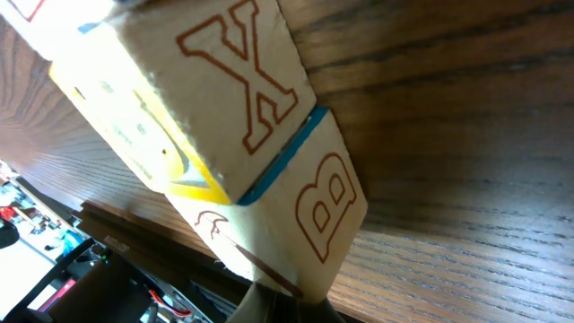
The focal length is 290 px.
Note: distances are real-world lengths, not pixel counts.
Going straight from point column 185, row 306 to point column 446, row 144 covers 23.4 cm.
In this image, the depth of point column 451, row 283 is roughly 8.2 cm.
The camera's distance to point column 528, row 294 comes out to 6.9 cm.
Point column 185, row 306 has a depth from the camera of 22.6 cm.
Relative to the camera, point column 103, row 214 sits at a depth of 31.4 cm.
